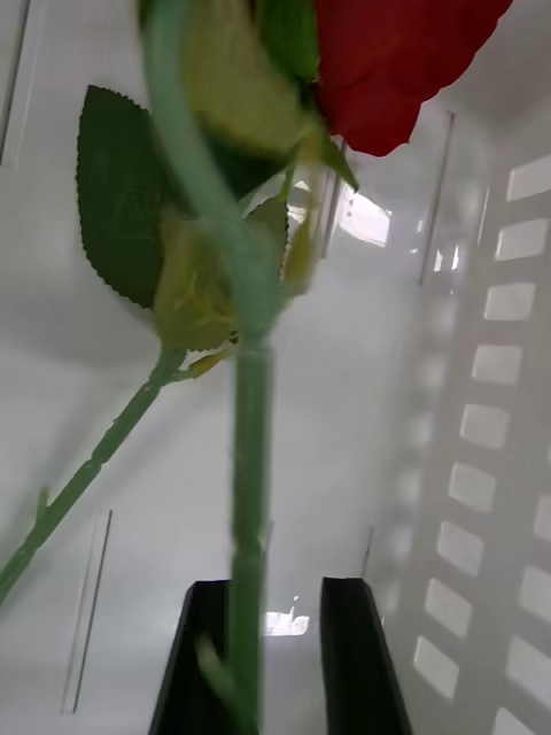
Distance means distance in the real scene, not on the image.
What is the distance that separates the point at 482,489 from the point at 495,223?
11.1 centimetres

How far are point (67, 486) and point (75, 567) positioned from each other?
0.095 ft

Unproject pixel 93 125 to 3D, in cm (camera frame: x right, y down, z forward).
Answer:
(-5.3, -7.3, 13.4)

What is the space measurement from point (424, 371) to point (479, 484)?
0.166 feet

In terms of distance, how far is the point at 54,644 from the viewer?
0.151 meters

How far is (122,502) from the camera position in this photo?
0.155m

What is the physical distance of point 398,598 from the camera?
0.644 ft

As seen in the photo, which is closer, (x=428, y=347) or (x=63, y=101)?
(x=63, y=101)

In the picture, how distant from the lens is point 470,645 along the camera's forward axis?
6.71 inches

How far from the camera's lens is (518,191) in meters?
0.184

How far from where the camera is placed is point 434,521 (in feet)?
0.629

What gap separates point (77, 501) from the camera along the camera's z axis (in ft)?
0.492

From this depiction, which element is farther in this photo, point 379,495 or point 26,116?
point 379,495

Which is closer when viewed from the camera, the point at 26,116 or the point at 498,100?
the point at 26,116

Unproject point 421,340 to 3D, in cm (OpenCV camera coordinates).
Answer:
(6.5, -1.2, 19.4)

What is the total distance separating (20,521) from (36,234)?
0.305 ft

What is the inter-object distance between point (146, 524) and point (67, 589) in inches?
1.29

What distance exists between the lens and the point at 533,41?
0.171 meters

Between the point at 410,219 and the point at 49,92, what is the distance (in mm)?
139

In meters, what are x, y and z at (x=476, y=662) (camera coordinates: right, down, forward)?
(0.078, 0.110, 0.167)

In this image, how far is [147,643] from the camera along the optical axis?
0.534ft
